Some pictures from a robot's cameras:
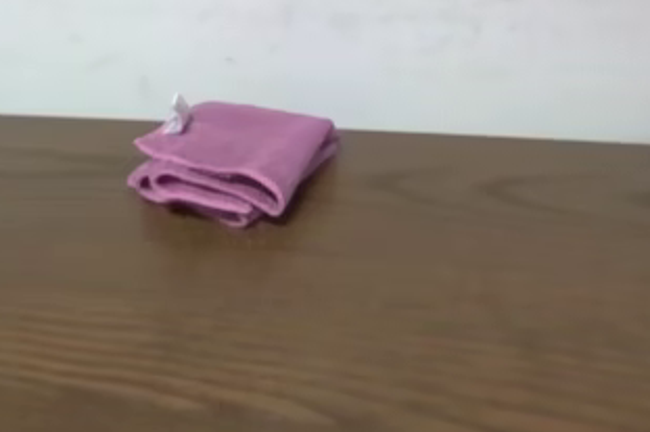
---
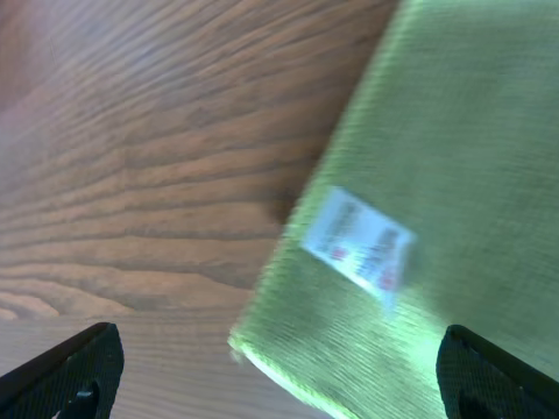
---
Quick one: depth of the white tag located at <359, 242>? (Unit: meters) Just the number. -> 0.117
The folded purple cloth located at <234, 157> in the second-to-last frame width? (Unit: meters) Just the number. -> 0.119
